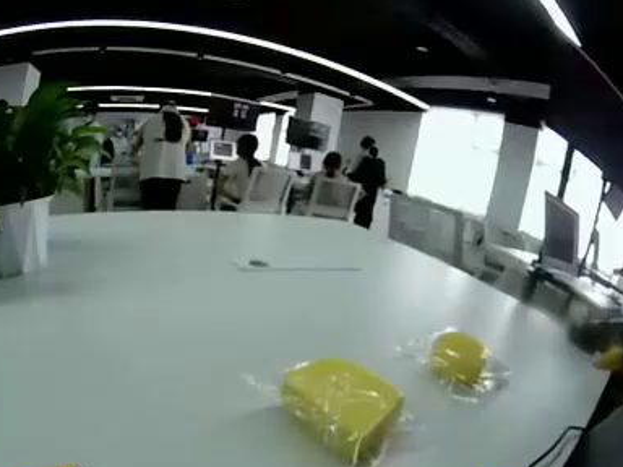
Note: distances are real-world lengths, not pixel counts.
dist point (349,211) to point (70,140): 9.0 feet
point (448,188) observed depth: 15.1 feet
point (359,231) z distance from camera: 4.1 feet
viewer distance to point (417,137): 16.4 feet
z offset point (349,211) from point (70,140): 8.6 feet
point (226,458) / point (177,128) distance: 8.7 feet
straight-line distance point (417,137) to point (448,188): 3.2 feet
